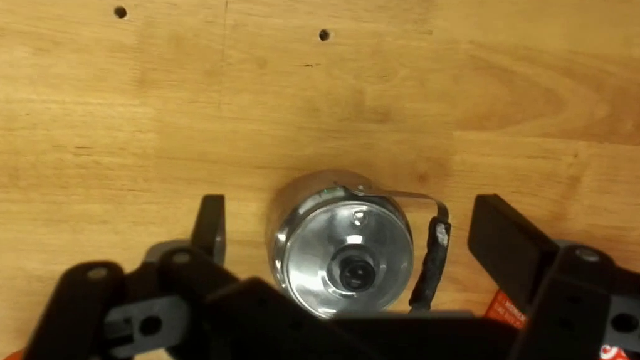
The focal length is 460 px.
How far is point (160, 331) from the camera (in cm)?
11.3
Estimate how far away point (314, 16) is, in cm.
35.9
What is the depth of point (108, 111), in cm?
36.9
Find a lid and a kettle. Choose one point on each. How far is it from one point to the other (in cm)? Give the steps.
Lid: pixel (346, 266), depth: about 32.7 cm
Kettle: pixel (338, 234), depth: about 32.8 cm
Difference across the image: about 2.3 cm
Depth difference = 32.8 - 32.7 = 0.1 cm
Straight-line distance = sqrt(difference across the image^2 + depth difference^2) = sqrt(2.3^2 + 0.1^2) = 2.3 cm
